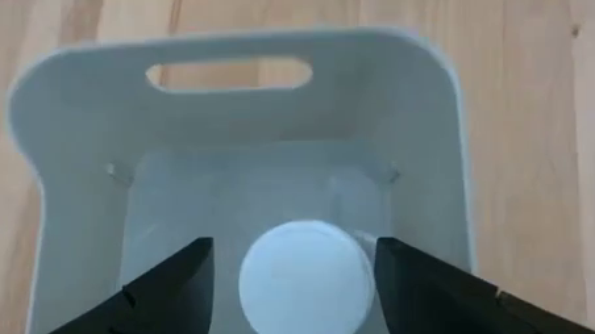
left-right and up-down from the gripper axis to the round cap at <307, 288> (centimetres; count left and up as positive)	-0.3, -0.5
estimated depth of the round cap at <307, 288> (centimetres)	10.4
